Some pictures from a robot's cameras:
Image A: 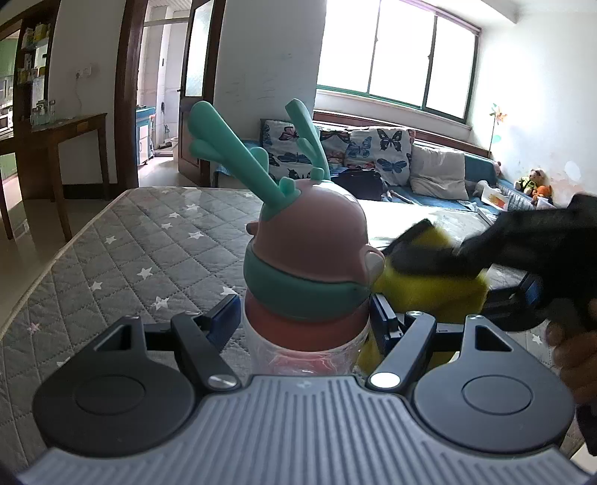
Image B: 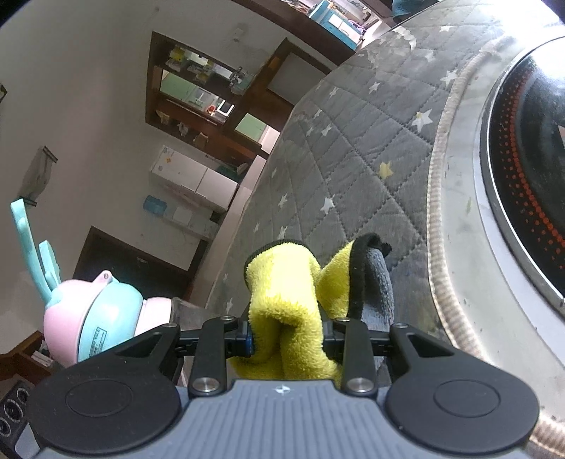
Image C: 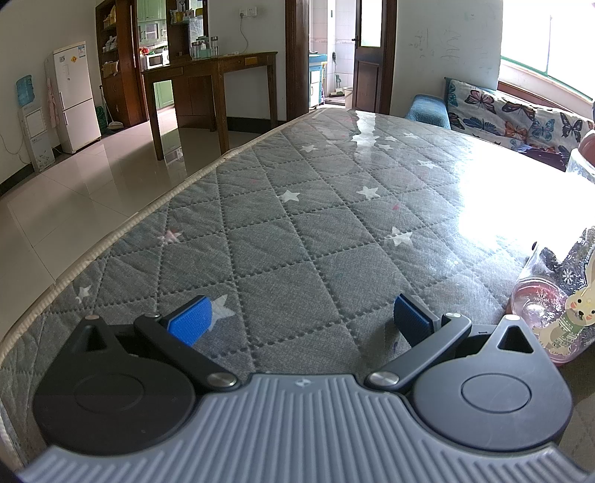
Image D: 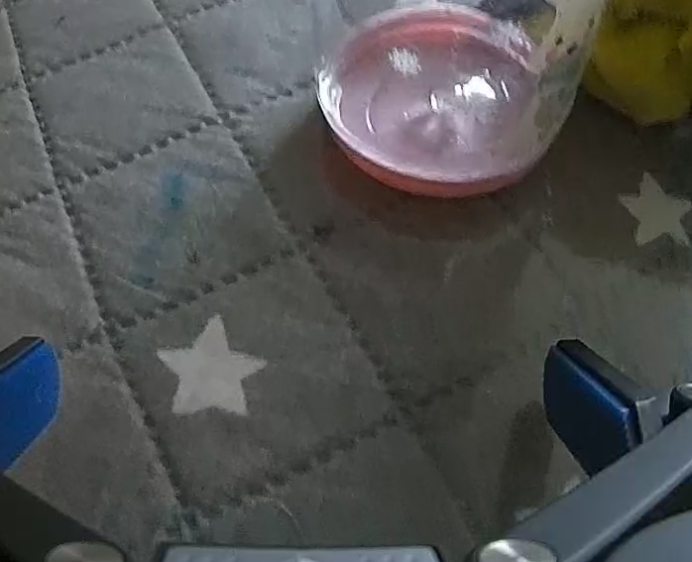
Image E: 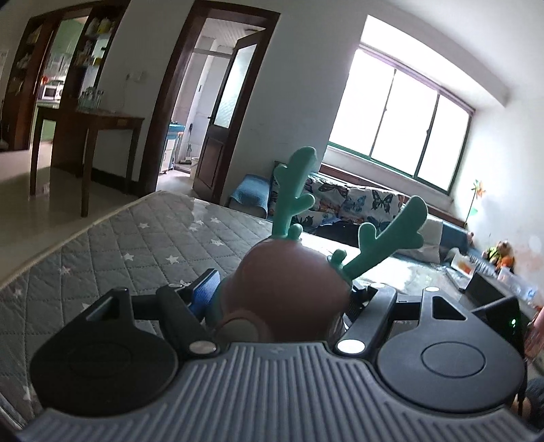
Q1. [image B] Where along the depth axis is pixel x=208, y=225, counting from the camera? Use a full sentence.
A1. The estimated depth of pixel x=208, y=225 from the camera is 4.11 m.

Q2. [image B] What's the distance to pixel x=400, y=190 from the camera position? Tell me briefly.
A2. Pixel x=400, y=190 has a depth from the camera of 0.20 m.

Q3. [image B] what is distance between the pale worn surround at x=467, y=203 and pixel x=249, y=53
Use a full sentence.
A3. The vector from the pale worn surround at x=467, y=203 to pixel x=249, y=53 has a length of 2.82 m.

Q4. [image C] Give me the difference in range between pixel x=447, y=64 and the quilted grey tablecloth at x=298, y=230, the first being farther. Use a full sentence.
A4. The extra depth of pixel x=447, y=64 over the quilted grey tablecloth at x=298, y=230 is 1.27 m.

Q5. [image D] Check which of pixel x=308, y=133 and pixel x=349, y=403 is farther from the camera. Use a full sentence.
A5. Seen from the camera, of pixel x=308, y=133 and pixel x=349, y=403 the further one is pixel x=308, y=133.

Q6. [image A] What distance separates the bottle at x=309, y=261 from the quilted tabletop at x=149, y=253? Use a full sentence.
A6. The real-world distance between the bottle at x=309, y=261 and the quilted tabletop at x=149, y=253 is approximately 0.34 m.

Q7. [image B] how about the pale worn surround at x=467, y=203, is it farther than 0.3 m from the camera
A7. Nope

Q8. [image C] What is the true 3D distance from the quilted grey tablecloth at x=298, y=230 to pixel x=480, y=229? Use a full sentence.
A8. The direct distance between the quilted grey tablecloth at x=298, y=230 and pixel x=480, y=229 works out to 0.20 m.

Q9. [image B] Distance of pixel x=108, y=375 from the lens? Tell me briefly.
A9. The camera's distance to pixel x=108, y=375 comes out to 0.05 m.

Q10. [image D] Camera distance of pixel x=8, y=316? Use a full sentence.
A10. The estimated depth of pixel x=8, y=316 from the camera is 0.17 m.

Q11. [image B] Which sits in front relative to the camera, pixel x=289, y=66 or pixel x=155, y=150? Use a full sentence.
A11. Of pixel x=155, y=150 and pixel x=289, y=66, the one nearer the lens is pixel x=289, y=66.

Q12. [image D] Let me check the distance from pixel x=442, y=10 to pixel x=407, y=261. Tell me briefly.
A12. As the crow flies, pixel x=442, y=10 to pixel x=407, y=261 is 0.06 m.

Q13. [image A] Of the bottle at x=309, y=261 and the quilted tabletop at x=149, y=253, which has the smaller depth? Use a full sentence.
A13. Comparing the bottle at x=309, y=261 with the quilted tabletop at x=149, y=253, the nearer to the camera is the bottle.

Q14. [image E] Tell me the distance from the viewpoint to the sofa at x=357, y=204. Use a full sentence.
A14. Measured from the camera, the sofa at x=357, y=204 is 2.07 m away.

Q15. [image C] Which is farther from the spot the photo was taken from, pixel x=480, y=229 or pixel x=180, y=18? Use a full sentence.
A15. Between pixel x=480, y=229 and pixel x=180, y=18, the object deeper in the scene is pixel x=180, y=18.

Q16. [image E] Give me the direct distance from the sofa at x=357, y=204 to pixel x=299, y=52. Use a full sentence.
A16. The sofa at x=357, y=204 and pixel x=299, y=52 sit about 1.49 m from each other.

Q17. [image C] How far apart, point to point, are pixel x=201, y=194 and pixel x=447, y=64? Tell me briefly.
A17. Between pixel x=201, y=194 and pixel x=447, y=64, the distance is 2.04 m.

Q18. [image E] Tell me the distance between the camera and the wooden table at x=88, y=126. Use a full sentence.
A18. Judging by eye, the wooden table at x=88, y=126 is 1.30 m from the camera.

